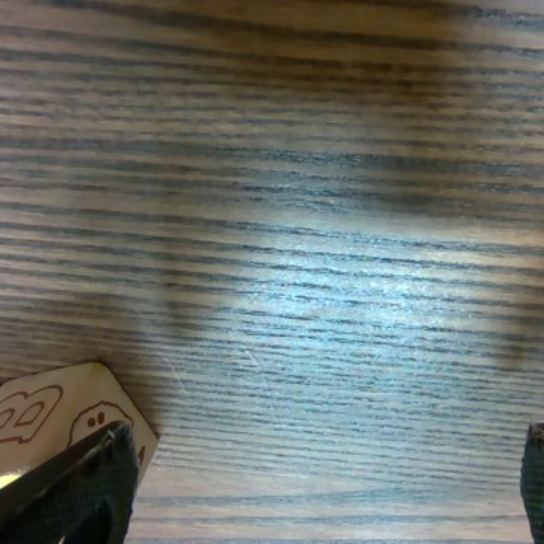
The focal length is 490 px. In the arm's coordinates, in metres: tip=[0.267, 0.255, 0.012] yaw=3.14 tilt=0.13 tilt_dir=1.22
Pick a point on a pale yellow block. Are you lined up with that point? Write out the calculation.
Pale yellow block: pixel (50, 407)
Where the gripper would land: (330, 378)
Error right in the image ≈ -0.059 m
Error up in the image ≈ 0.000 m
Image right, in the arm's axes = (cos(yaw), sin(yaw)) = (cos(3.14), sin(3.14)) = (-1.000, 0.002)
Image up, in the arm's axes = (-sin(yaw), cos(yaw)) = (-0.002, -1.000)
Move = error right · image right + error up · image up = -0.059 · (-1.000, 0.002) + 0.000 · (-0.002, -1.000) = (0.059, 0.000) m
New position = tip + move = (0.267, 0.255) + (0.059, 0.000) = (0.326, 0.255) m
Distance to move = √(0.059² + 0.000²) = 0.059 m
Lined up (within 0.02 m)? 0.059 ≥ 0.02, so no
